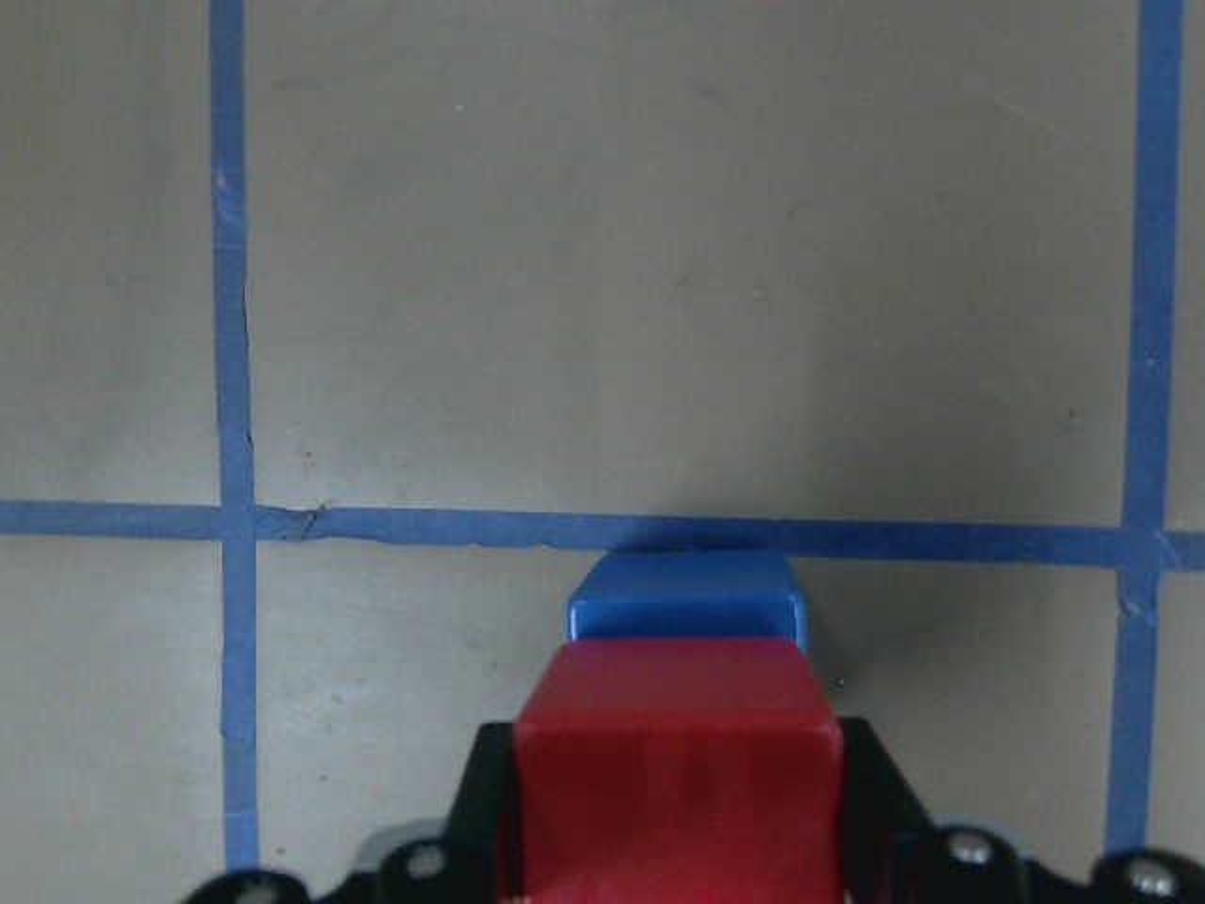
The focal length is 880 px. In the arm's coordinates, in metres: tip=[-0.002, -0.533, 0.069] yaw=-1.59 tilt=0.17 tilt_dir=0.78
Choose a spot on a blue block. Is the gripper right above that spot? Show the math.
Blue block: at (688, 596)
Going straight down, the gripper lands at: (670, 767)
Offset right in the image ≈ 0.002 m
Offset up in the image ≈ 0.027 m
Image right, in the arm's axes = (cos(yaw), sin(yaw)) = (cos(-1.59), sin(-1.59)) = (-0.019, -1.000)
Image up, in the arm's axes = (-sin(yaw), cos(yaw)) = (1.000, -0.019)
Move = offset right × image right + offset up × image up = 0.002 × (-0.019, -1.000) + 0.027 × (1.000, -0.019) = (0.027, -0.003) m
New position = tip + move = (-0.002, -0.533) + (0.027, -0.003) = (0.025, -0.536) m
Distance to move = √(0.027² + (-0.003)²) = 0.027 m
Lined up (within 0.02 m)? 0.027 ≥ 0.02, so no
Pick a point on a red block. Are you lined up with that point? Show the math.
Red block: at (680, 754)
Going straight down, the gripper lands at: (670, 767)
Offset right in the image ≈ 0.003 m
Offset up in the image ≈ 0.009 m
Image right, in the arm's axes = (cos(yaw), sin(yaw)) = (cos(-1.59), sin(-1.59)) = (-0.019, -1.000)
Image up, in the arm's axes = (-sin(yaw), cos(yaw)) = (1.000, -0.019)
Move = offset right × image right + offset up × image up = 0.003 × (-0.019, -1.000) + 0.009 × (1.000, -0.019) = (0.009, -0.003) m
New position = tip + move = (-0.002, -0.533) + (0.009, -0.003) = (0.007, -0.536) m
Distance to move = √(0.009² + (-0.003)²) = 0.009 m
Lined up (within 0.02 m)? 0.009 < 0.02, so yes
